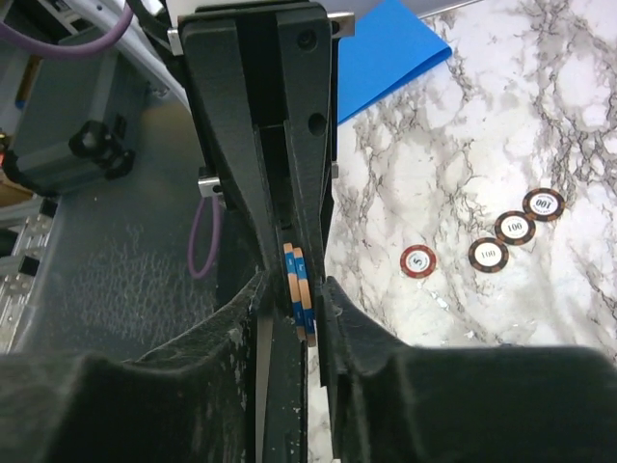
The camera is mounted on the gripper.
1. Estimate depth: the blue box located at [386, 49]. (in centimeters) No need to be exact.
56 cm
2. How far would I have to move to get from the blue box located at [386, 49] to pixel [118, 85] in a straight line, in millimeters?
473 mm
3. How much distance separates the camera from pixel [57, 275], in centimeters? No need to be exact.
64 cm
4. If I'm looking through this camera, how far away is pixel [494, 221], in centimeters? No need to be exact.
42 cm
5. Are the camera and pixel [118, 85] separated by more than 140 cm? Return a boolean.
false
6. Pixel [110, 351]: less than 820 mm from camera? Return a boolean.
true
